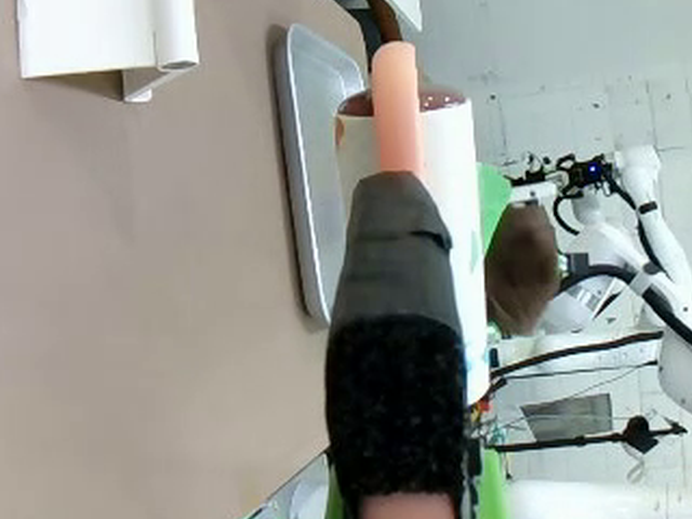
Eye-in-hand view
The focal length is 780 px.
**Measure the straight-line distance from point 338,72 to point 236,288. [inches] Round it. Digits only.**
20

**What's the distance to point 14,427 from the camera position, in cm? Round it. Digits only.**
41

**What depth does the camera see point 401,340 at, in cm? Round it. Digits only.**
9

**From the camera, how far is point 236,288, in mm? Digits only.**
718

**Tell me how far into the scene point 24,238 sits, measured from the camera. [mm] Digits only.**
440

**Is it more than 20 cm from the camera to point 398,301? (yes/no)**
no

